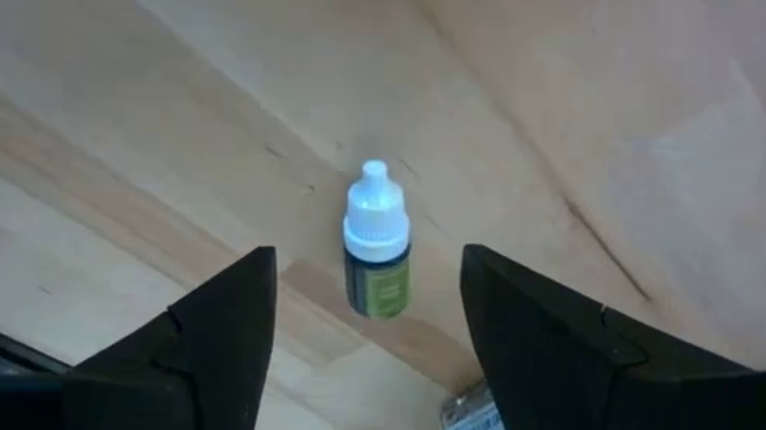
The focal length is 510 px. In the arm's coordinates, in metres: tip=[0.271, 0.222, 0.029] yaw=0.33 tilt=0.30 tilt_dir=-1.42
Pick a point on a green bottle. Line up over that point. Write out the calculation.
Green bottle: pixel (377, 242)
Where the gripper would land: (378, 207)
Gap right in the picture ≈ 0.000 m
Gap up in the picture ≈ -0.009 m
Picture right, in the arm's axes = (cos(yaw), sin(yaw)) = (cos(0.33), sin(0.33)) = (0.946, 0.324)
Picture up, in the arm's axes = (-sin(yaw), cos(yaw)) = (-0.324, 0.946)
Move = gap right × picture right + gap up × picture up = 0.000 × (0.946, 0.324) + (-0.009) × (-0.324, 0.946) = (0.003, -0.009) m
New position = tip + move = (0.271, 0.222) + (0.003, -0.009) = (0.274, 0.213) m
Length of the move = √(0.003² + (-0.009)²) = 0.009 m
Lined up before moving (within 0.02 m)? 0.009 < 0.02, so yes
